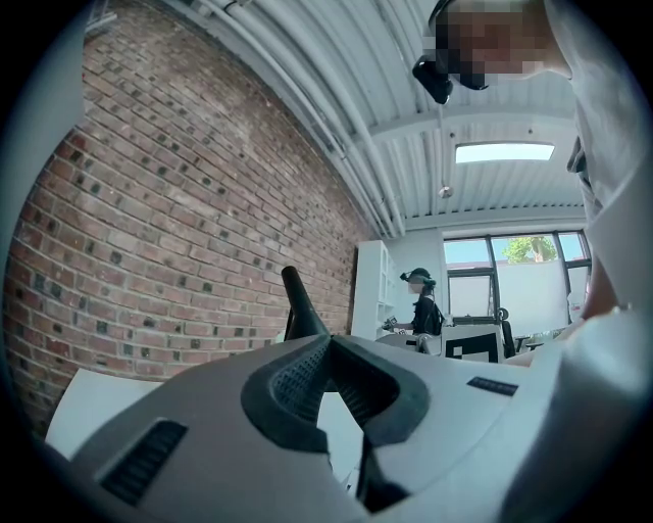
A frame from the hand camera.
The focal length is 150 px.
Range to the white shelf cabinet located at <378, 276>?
Approx. 1497 mm
